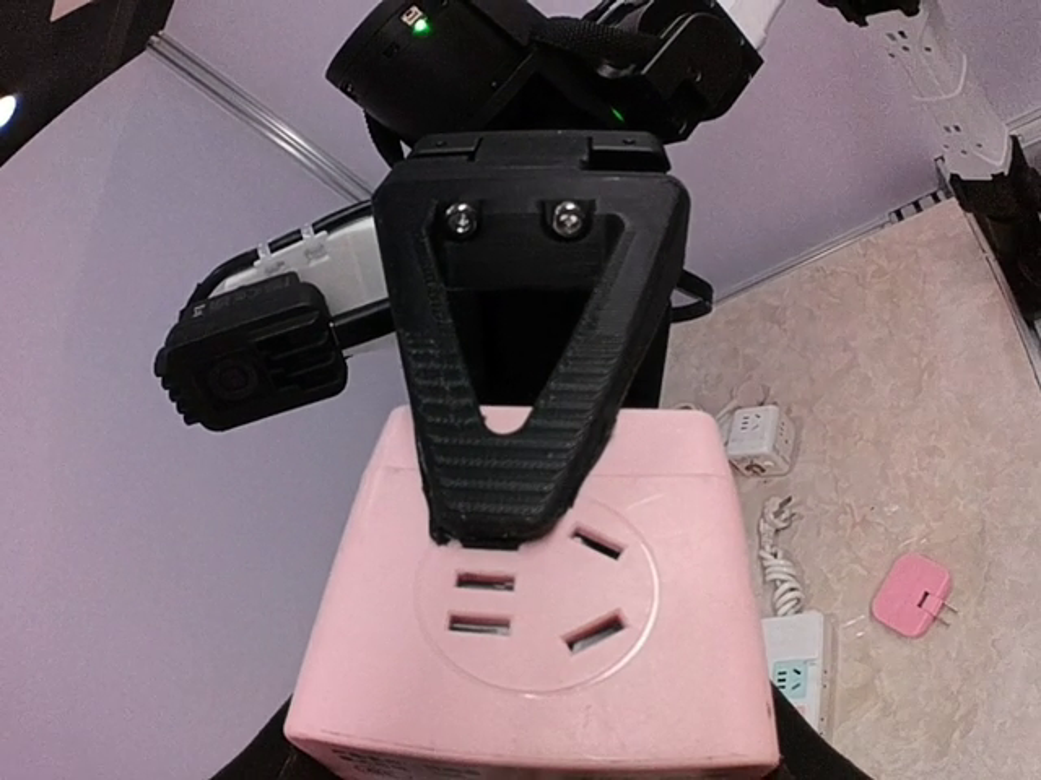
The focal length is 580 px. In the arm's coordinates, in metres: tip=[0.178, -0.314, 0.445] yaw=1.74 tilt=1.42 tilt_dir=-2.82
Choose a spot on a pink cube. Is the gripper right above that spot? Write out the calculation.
Pink cube: at (594, 650)
Going straight down, the gripper lands at: (943, 770)
Error right in the picture ≈ 0.029 m (measured parallel to the ground, though from here the point appears left of the landing spot)
Error up in the picture ≈ -0.012 m (measured parallel to the ground, though from here the point appears above the landing spot)
Picture right, in the arm's axes = (cos(yaw), sin(yaw)) = (cos(1.74), sin(1.74)) = (-0.168, 0.986)
Picture up, in the arm's axes = (-sin(yaw), cos(yaw)) = (-0.986, -0.168)
Move = error right × picture right + error up × picture up = 0.029 × (-0.168, 0.986) + (-0.012) × (-0.986, -0.168) = (0.007, 0.031) m
Target = tip + move = (0.178, -0.314) + (0.007, 0.031) = (0.185, -0.283) m
Length of the move = √(0.007² + 0.031²) = 0.032 m
Lined up (within 0.02 m)? 0.032 ≥ 0.02, so no
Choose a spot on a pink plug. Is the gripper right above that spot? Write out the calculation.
Pink plug: at (908, 602)
Going straight down, the gripper lands at: (943, 770)
Error right in the picture ≈ 0.023 m (measured parallel to the ground, though from here the point appears left of the landing spot)
Error up in the picture ≈ 0.145 m
Picture right, in the arm's axes = (cos(yaw), sin(yaw)) = (cos(1.74), sin(1.74)) = (-0.168, 0.986)
Picture up, in the arm's axes = (-sin(yaw), cos(yaw)) = (-0.986, -0.168)
Move = error right × picture right + error up × picture up = 0.023 × (-0.168, 0.986) + 0.145 × (-0.986, -0.168) = (-0.147, -0.002) m
Target = tip + move = (0.178, -0.314) + (-0.147, -0.002) = (0.031, -0.316) m
Length of the move = √((-0.147)² + (-0.002)²) = 0.147 m
Lined up (within 0.02 m)? 0.147 ≥ 0.02, so no
